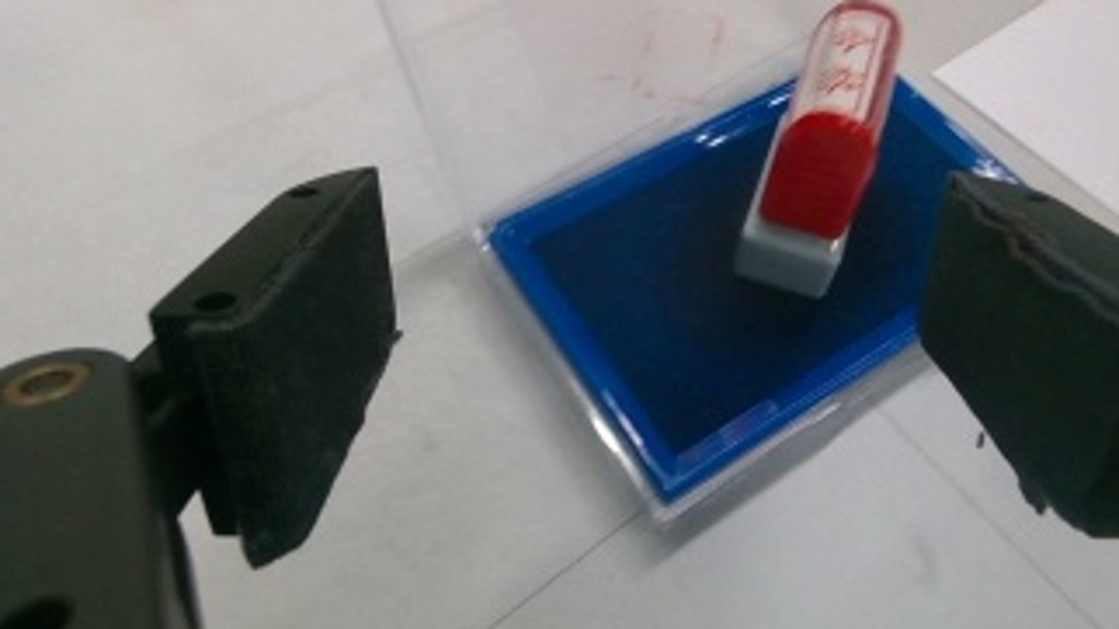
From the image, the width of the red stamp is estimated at 20 millimetres.
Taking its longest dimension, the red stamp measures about 67 millimetres.
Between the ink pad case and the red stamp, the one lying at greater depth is the ink pad case.
